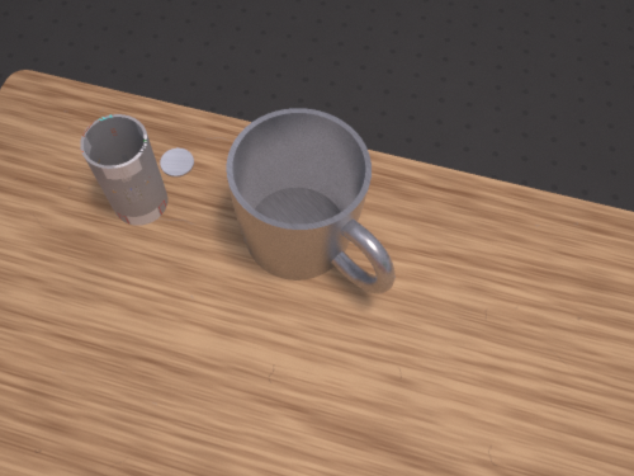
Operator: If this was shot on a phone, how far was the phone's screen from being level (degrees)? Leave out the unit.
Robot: 28
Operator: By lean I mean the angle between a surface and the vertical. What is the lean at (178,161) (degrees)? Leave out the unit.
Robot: 90
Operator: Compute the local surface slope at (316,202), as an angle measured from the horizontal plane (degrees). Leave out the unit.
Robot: 0
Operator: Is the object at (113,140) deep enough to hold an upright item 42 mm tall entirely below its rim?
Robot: yes
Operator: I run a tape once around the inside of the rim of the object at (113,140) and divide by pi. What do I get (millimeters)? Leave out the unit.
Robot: 32
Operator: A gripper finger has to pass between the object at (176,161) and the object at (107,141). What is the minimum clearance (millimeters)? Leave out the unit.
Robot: 8
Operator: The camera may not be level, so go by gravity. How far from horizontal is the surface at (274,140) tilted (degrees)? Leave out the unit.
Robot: 88
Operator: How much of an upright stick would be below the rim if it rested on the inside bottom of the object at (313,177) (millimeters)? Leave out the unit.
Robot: 67
